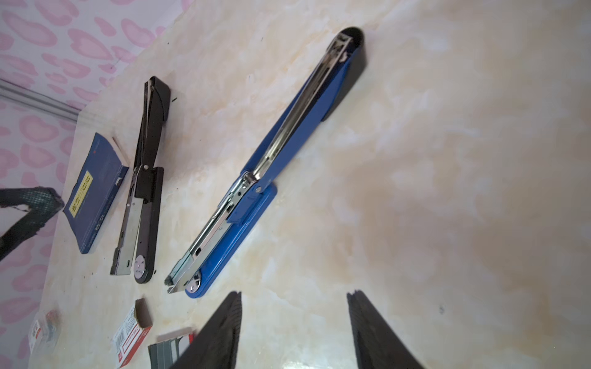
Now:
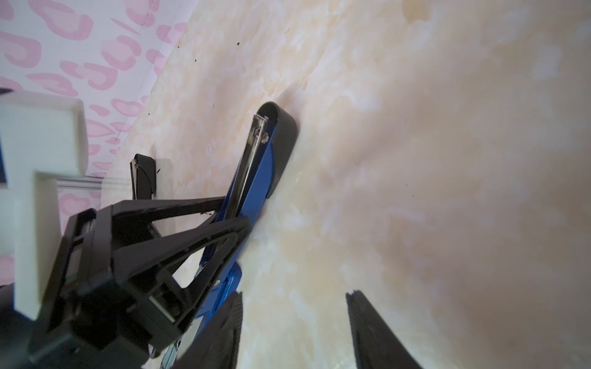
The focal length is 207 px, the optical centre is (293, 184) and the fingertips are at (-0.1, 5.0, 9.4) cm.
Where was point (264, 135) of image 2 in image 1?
[343, 54]
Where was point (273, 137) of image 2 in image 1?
[352, 58]
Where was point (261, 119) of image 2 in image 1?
[342, 40]
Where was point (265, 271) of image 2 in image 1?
[306, 186]
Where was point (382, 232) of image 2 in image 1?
[437, 145]
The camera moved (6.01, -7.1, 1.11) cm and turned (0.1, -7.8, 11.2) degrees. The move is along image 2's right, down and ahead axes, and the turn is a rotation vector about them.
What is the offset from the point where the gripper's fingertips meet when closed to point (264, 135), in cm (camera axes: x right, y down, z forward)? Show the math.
Match in image 1: (343, 54)
Lens distortion: small
Corrected for the turn = (343, 54) rotated by (-0.1, 7.8, -11.2) degrees = (346, 40)
Parallax in y = 40 - 135 = -95 px
Pixels from centre = 40 - 184 = -144 px
Depth = (focal length · move down - pixels from centre · move ahead) / parallax = (207 · (-7.1) - (-144) · 1.11) / (-95) = (-1469.7 - (-159.84)) / (-95) = -1309.86 / (-95) = 13.8 cm
Right of the camera ≈ -2.0 cm
Down from the camera ≈ -3.1 cm
Offset = (right, down, depth) - fingertips = (-2.0, -3.1, 13.8) - (-0.1, 5.0, 9.4) = (-1.9, -8.1, 4.4) cm
Is that point where the fingertips would close? no
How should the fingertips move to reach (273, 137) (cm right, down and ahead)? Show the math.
Match in image 1: (352, 58)
Lens distortion: small
Corrected for the turn = (352, 58) rotated by (-0.1, 7.8, -11.2) degrees = (356, 41)
Parallax in y = 41 - 137 = -96 px
Pixels from centre = 41 - 184 = -143 px
Depth = (focal length · move down - pixels from centre · move ahead) / parallax = (207 · (-7.1) - (-143) · 1.11) / (-96) = (-1469.7 - (-158.73)) / (-96) = -1310.97 / (-96) = 13.7 cm
Right of the camera ≈ -1.3 cm
Down from the camera ≈ -2.9 cm
Offset = (right, down, depth) - fingertips = (-1.3, -2.9, 13.7) - (-0.1, 5.0, 9.4) = (-1.2, -7.9, 4.3) cm
Is that point where the fingertips would close? no
